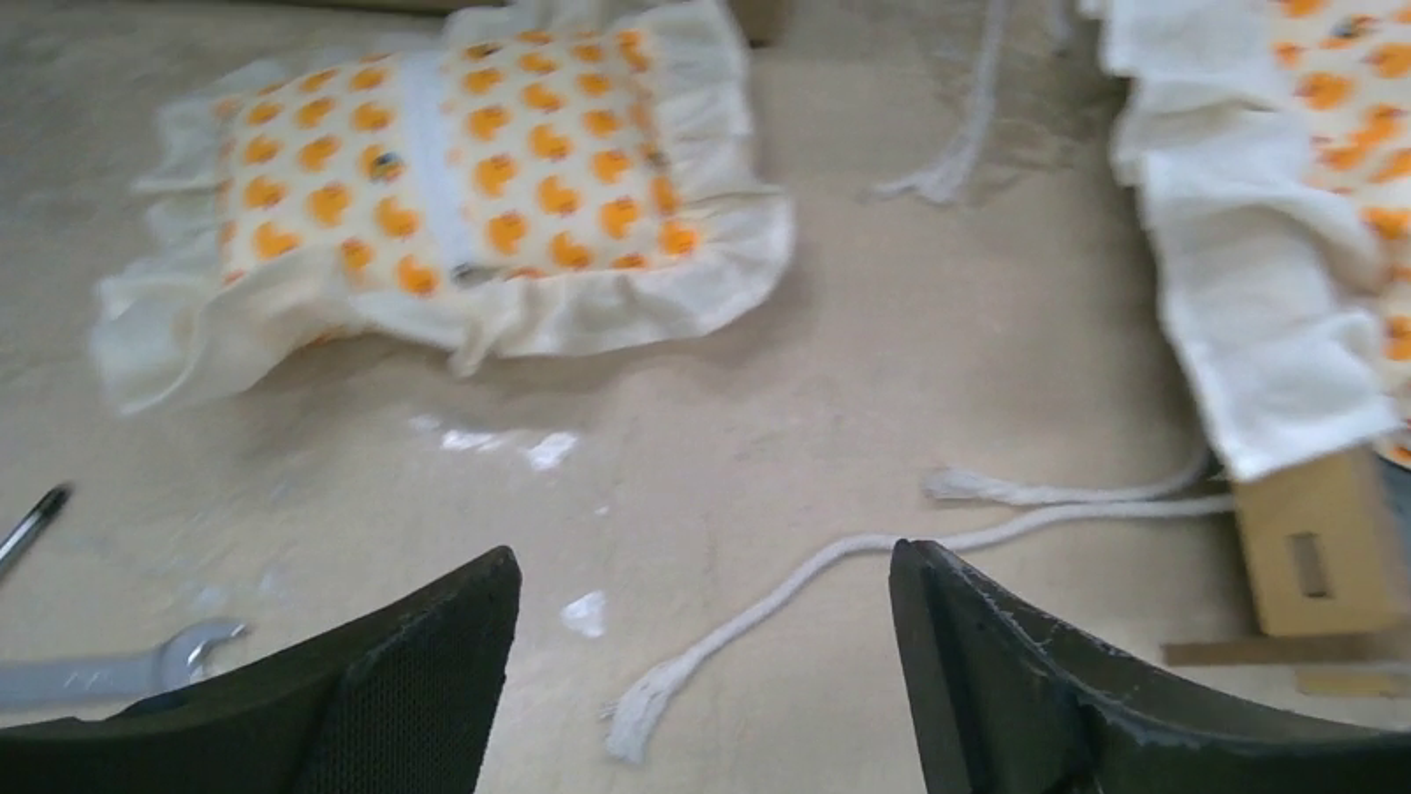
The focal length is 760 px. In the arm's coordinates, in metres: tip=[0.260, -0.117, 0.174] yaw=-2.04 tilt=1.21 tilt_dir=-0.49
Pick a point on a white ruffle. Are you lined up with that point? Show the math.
White ruffle: pixel (189, 342)
Spot straight below the gripper: (707, 638)
Gap right in the picture ~ -0.184 m
Gap up in the picture ~ 0.092 m
Picture right, in the arm's axes = (cos(yaw), sin(yaw)) = (cos(-2.04), sin(-2.04)) = (-0.452, -0.892)
Picture up, in the arm's axes = (-sin(yaw), cos(yaw)) = (0.892, -0.452)
Move = gap right * picture right + gap up * picture up = -0.184 * (-0.452, -0.892) + 0.092 * (0.892, -0.452) = (0.165, 0.123) m
New position = tip + move = (0.260, -0.117) + (0.165, 0.123) = (0.425, 0.006) m
Distance to move = sqrt(0.165**2 + 0.123**2) = 0.206 m
Lined up (within 0.02 m)? 0.206 >= 0.02, so no
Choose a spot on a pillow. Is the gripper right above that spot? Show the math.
Pillow: pixel (479, 194)
Spot straight below the gripper: (707, 638)
Gap right in the picture ~ -0.092 m
Gap up in the picture ~ 0.156 m
Picture right, in the arm's axes = (cos(yaw), sin(yaw)) = (cos(-2.04), sin(-2.04)) = (-0.452, -0.892)
Picture up, in the arm's axes = (-sin(yaw), cos(yaw)) = (0.892, -0.452)
Move = gap right * picture right + gap up * picture up = -0.092 * (-0.452, -0.892) + 0.156 * (0.892, -0.452) = (0.181, 0.012) m
New position = tip + move = (0.260, -0.117) + (0.181, 0.012) = (0.441, -0.105) m
Distance to move = sqrt(0.181**2 + 0.012**2) = 0.181 m
Lined up (within 0.02 m)? 0.181 >= 0.02, so no
